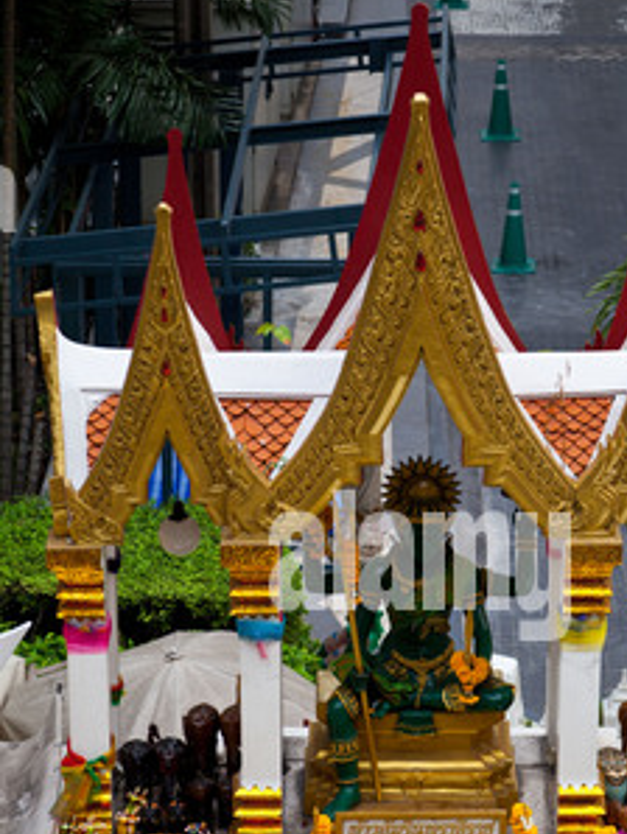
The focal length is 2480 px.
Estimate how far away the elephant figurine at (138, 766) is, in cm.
1606.2
